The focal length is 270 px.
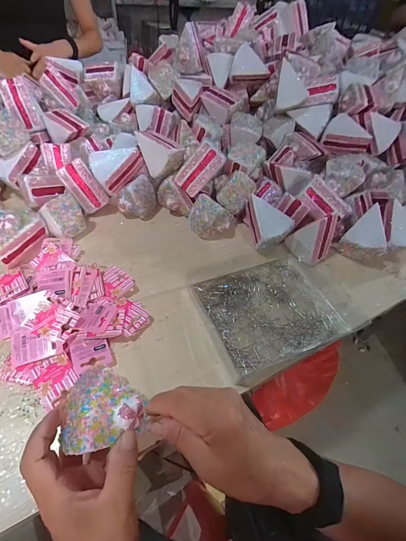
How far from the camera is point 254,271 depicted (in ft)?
1.558

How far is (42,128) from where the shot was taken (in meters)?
0.556

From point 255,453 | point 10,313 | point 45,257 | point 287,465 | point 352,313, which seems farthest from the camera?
point 352,313

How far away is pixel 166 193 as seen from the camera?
52.3cm

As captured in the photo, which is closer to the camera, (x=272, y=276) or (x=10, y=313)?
(x=10, y=313)

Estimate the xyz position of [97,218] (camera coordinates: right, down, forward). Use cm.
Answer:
(-20.3, -9.8, 51.3)

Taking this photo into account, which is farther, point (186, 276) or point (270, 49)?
point (270, 49)

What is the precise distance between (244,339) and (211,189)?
1.013ft

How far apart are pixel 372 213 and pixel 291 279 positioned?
0.654 feet

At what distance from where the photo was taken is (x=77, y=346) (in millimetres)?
342

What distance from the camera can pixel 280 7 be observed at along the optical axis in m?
0.953

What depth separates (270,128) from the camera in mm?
632

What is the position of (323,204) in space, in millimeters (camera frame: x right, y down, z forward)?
(216, -120, 510)

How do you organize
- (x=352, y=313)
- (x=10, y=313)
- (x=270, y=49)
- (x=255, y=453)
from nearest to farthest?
(x=255, y=453) < (x=10, y=313) < (x=352, y=313) < (x=270, y=49)

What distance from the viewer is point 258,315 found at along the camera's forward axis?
1.364 ft

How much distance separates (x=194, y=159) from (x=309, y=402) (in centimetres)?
112.9

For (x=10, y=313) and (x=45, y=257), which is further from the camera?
(x=45, y=257)

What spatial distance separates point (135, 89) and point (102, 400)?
2.441 feet

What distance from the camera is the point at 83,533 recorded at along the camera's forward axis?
0.178m

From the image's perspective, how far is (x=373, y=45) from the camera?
2.466 feet

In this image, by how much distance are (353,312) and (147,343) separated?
1.115ft

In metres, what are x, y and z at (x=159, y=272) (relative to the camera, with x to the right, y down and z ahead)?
(-0.075, 0.004, 0.453)

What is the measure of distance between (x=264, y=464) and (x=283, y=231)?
0.355 m
